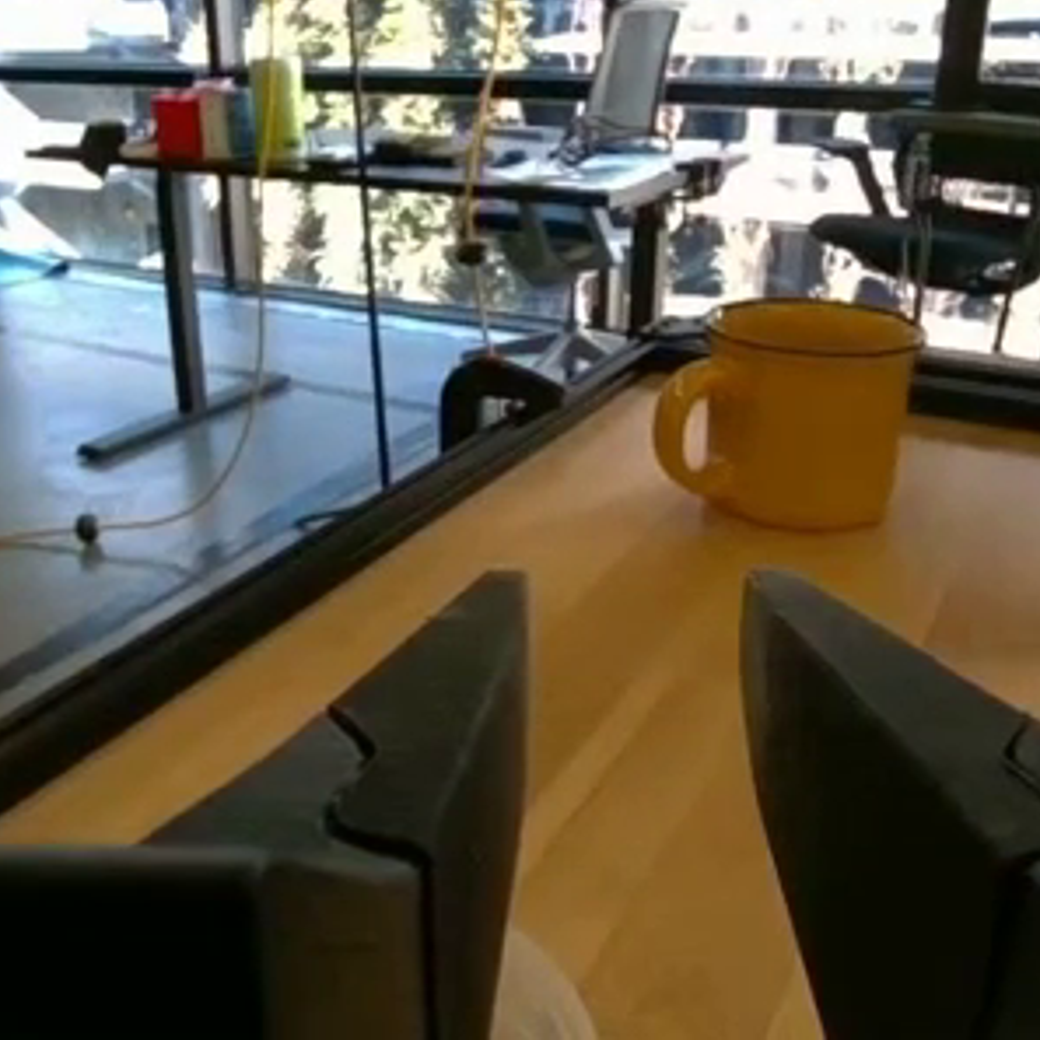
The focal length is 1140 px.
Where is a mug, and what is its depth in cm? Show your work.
Position in the image: (803, 379)
Endpoints: (668, 384), (898, 433)
Size in pixels = sqrt((898 - 668)**2 + (433 - 384)**2) = 235 px
Physical size ~ 11.5 cm
Depth = focal length * physical size / size in pixels = 1140 * 11.5 / 235 = 55.8 cm
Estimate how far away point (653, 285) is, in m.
2.383
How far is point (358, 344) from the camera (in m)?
3.861
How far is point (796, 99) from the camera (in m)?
3.150
